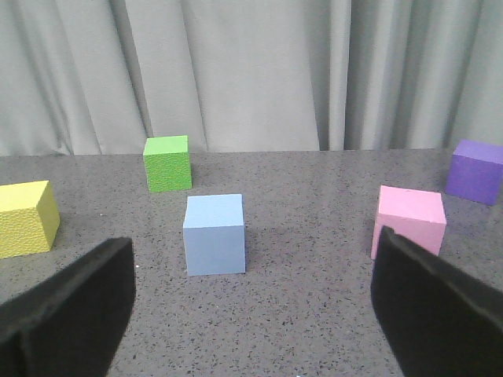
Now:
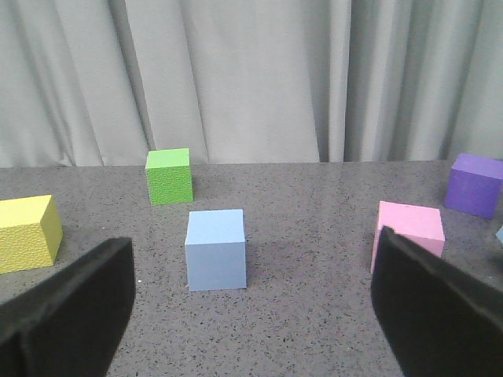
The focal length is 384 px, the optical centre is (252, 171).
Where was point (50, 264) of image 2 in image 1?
[47, 249]
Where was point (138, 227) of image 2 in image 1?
[136, 213]
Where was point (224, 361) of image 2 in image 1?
[223, 344]
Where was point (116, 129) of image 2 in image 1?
[114, 116]
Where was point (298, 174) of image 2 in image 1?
[298, 162]
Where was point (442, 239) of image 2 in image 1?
[443, 222]
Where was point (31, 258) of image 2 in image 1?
[27, 244]
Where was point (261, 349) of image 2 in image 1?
[260, 333]
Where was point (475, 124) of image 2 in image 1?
[477, 112]
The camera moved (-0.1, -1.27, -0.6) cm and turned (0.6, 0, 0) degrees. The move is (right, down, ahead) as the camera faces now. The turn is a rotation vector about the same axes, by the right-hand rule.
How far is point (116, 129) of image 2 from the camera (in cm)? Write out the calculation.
Match in image 1: (114, 116)
Lens distortion: small
Corrected for the turn = (114, 116) rotated by (-0.6, 0, 0) degrees = (114, 120)
Disparity in y = 120 − 129 = -9 px, too small to triangulate
Depth by eye ≈ 65.4 cm
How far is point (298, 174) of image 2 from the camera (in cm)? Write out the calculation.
Match in image 1: (298, 162)
Lens distortion: small
Corrected for the turn = (298, 162) rotated by (-0.6, 0, 0) degrees = (298, 166)
Disparity in y = 166 − 174 = -8 px, too small to triangulate
Depth by eye ≈ 63.5 cm
